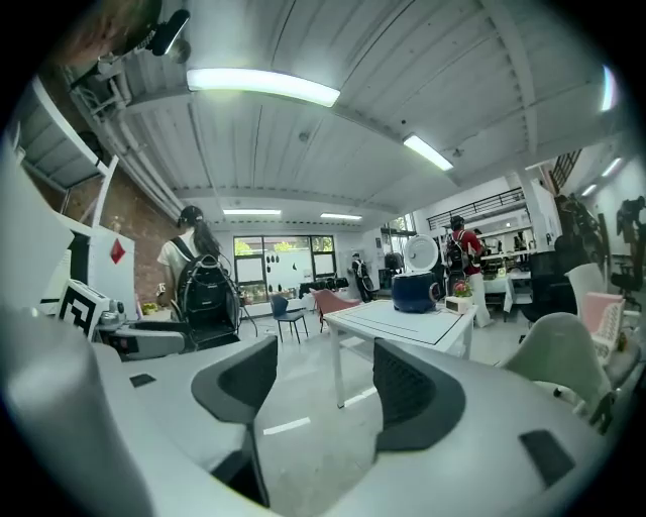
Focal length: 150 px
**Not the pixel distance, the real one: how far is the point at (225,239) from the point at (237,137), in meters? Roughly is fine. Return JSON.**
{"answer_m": 3.3}

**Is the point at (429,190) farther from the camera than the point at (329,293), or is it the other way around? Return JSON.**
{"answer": "point at (429,190)"}

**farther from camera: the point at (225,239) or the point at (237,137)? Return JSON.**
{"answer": "point at (225,239)"}

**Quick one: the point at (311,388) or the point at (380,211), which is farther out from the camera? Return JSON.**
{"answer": "point at (380,211)"}

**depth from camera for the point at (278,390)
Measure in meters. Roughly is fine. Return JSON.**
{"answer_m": 1.3}

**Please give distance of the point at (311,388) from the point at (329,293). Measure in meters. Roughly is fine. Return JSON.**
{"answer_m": 1.3}

